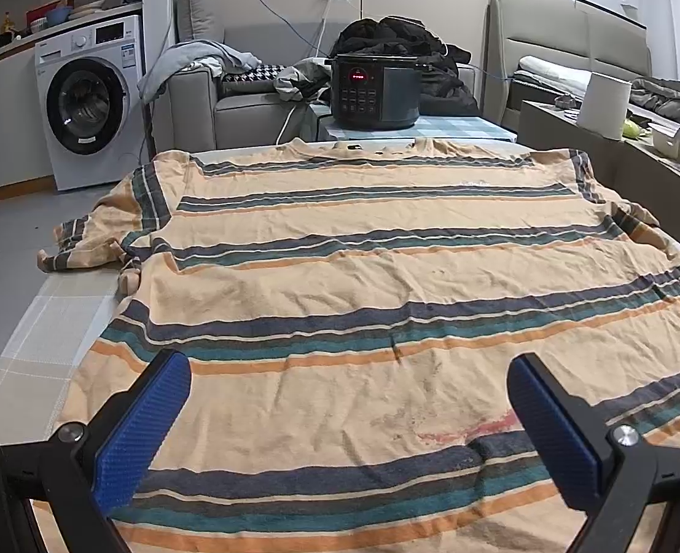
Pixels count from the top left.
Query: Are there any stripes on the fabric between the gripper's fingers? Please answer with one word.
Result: Yes
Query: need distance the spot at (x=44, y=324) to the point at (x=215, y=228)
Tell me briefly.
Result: About 20.7 cm apart.
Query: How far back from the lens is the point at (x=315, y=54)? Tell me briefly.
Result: Roughly 207.7 cm.
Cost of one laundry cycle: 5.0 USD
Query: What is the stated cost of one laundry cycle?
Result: The stated cost of one laundry cycle is 5.0 USD.
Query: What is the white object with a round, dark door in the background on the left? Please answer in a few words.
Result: A front-loading washing machine
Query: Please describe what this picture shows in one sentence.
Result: A striped, short-sleeved shirt with a reddish stain lies spread out on a table before a two-fingered gripper, with a washing machine, grey seating and a black device in the background.
